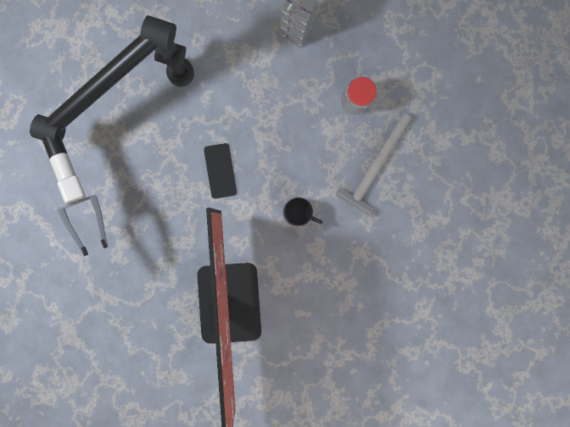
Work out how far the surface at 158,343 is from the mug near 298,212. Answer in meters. 0.55 m
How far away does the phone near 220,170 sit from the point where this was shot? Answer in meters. 1.53 m
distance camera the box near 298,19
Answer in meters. 1.37 m
